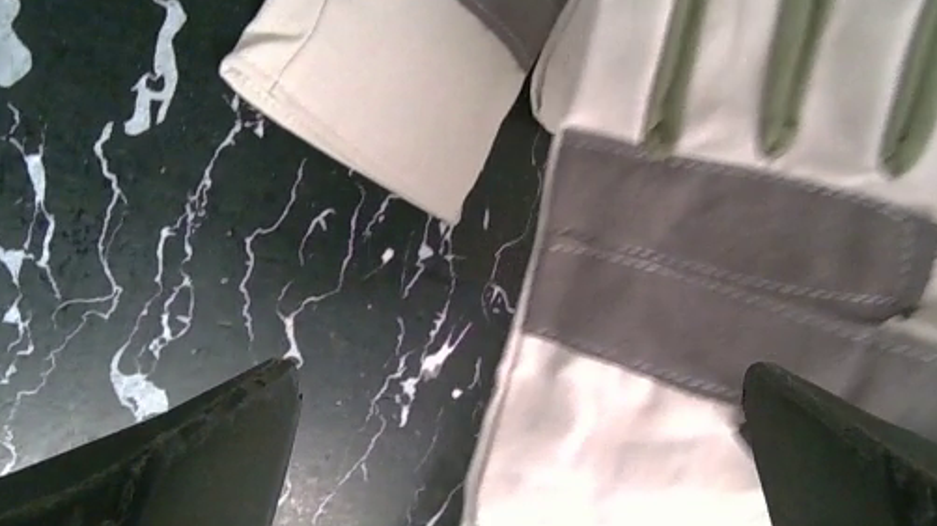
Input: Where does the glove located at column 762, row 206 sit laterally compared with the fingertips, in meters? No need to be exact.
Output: right by 0.07 meters
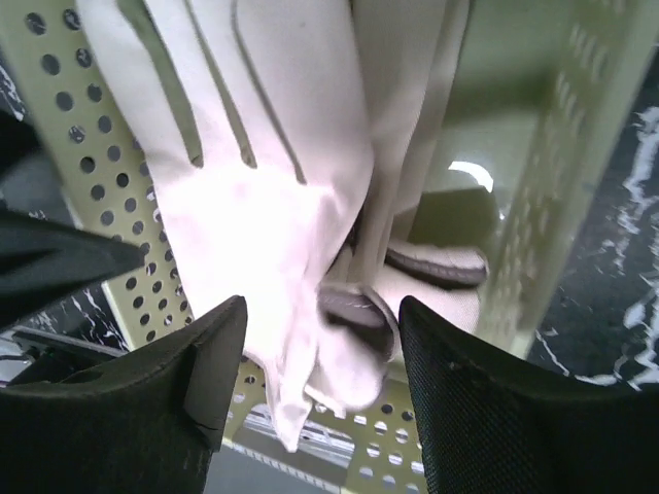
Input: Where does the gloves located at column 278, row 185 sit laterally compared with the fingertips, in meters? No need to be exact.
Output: left by 0.02 meters
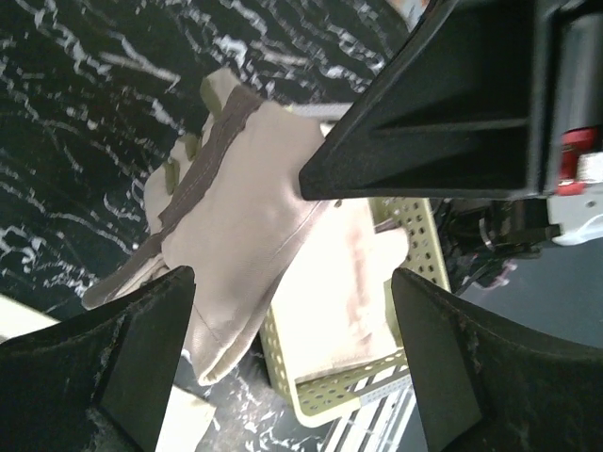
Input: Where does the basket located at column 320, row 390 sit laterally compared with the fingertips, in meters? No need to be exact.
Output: right by 0.03 meters
